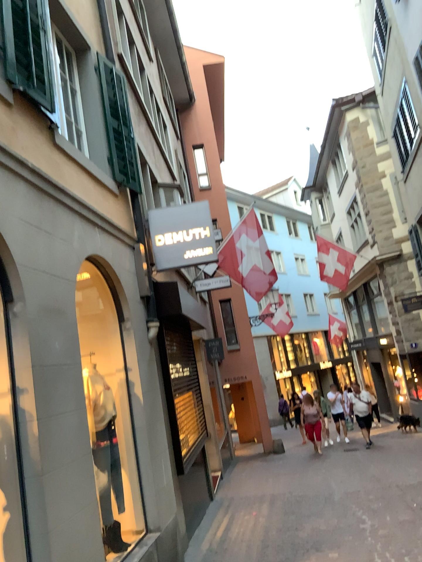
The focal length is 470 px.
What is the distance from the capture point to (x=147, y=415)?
483 centimetres

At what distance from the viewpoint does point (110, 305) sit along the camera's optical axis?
4781mm

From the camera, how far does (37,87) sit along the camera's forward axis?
359 centimetres

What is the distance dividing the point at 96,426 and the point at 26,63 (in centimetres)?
309

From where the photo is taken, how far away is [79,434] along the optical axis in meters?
3.28

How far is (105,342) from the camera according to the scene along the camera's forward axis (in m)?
4.75

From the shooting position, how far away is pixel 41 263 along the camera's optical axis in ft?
10.6

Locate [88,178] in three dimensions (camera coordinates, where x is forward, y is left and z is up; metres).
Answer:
(4.49, 1.16, 0.93)

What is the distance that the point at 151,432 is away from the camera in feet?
15.7

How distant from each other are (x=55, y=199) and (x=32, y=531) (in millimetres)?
2250

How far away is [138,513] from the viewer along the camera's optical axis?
4359 millimetres

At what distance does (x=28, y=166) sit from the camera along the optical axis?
128 inches

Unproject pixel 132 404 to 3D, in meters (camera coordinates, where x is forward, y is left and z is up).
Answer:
(4.73, 0.79, -1.30)

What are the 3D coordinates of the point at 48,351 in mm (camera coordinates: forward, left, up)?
(3092, 1062, -502)

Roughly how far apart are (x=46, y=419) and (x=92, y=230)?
1930 mm
